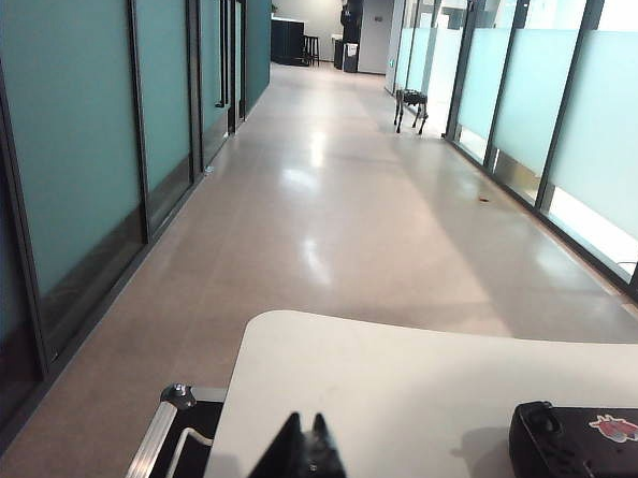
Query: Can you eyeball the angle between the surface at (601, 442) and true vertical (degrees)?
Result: 89°
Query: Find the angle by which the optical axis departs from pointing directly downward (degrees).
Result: 67°
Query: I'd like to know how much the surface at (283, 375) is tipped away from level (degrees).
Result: 0°
